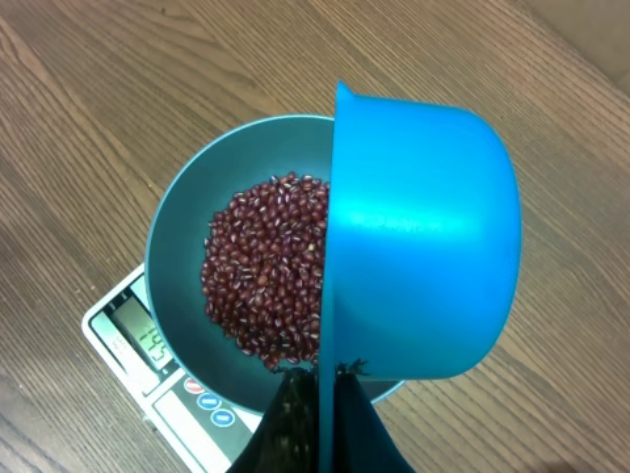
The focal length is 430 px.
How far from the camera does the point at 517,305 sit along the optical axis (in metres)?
0.33

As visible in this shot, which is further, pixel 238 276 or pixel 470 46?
pixel 470 46

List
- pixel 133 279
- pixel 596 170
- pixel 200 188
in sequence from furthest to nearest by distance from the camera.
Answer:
pixel 596 170, pixel 133 279, pixel 200 188

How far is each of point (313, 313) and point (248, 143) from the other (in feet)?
0.37

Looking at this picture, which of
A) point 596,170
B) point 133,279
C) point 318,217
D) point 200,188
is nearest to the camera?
point 200,188

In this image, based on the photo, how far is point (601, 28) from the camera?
0.36m

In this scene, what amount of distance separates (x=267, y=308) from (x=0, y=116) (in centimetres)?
27.6

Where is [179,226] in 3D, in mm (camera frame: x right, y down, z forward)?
(-79, -6, 252)

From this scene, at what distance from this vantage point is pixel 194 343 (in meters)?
0.24

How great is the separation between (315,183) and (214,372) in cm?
13.7

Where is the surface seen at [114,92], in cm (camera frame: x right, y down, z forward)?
(-16.6, -11.9, 35.8)

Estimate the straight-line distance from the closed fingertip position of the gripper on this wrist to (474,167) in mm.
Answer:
62

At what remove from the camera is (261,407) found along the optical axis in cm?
21.4

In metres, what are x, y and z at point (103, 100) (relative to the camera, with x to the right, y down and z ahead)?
(-0.175, -0.112, 0.356)

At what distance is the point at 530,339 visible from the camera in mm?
326

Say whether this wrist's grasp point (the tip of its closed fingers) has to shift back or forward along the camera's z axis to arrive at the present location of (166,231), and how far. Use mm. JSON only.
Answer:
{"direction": "forward", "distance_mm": 146}

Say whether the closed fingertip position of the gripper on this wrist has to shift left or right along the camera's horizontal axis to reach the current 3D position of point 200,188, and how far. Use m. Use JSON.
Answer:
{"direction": "left", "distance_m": 0.072}

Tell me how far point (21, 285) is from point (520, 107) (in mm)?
431

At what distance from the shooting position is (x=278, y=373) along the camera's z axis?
0.870 ft

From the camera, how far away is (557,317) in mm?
331

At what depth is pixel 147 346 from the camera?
0.30 metres

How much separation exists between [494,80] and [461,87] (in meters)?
0.03

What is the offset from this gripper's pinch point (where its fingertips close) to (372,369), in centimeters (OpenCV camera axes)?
(1.1, -0.2, 1.0)

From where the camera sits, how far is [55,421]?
0.987 feet

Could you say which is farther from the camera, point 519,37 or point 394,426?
point 519,37

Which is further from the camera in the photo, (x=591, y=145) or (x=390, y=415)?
(x=591, y=145)

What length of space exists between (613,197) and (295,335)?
11.81 inches
